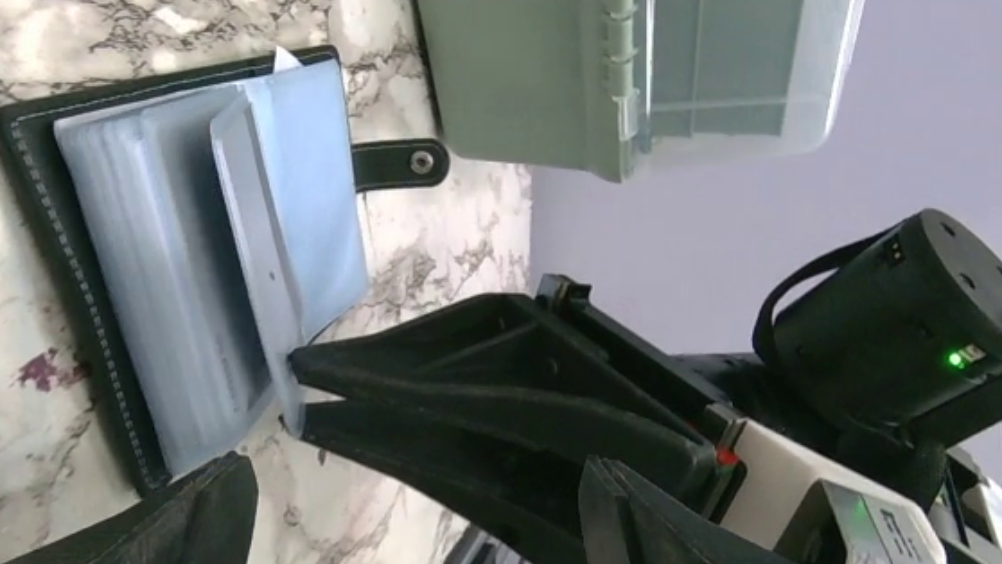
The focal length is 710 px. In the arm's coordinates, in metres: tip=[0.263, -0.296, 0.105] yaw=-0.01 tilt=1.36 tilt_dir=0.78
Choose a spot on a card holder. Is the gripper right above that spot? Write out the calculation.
Card holder: pixel (412, 162)
Where the gripper would land: (72, 449)
Error right in the picture ≈ 0.159 m
Error up in the picture ≈ 0.100 m
Picture right, in the arm's axes = (cos(yaw), sin(yaw)) = (cos(-0.01), sin(-0.01)) = (1.000, -0.010)
Picture up, in the arm's axes = (-sin(yaw), cos(yaw)) = (0.010, 1.000)
Move = error right * picture right + error up * picture up = 0.159 * (1.000, -0.010) + 0.100 * (0.010, 1.000) = (0.160, 0.098) m
Goal = tip + move = (0.263, -0.296) + (0.160, 0.098) = (0.423, -0.198) m
Length of the move = sqrt(0.160^2 + 0.098^2) = 0.188 m
Lined up (within 0.02 m)? 0.188 >= 0.02, so no
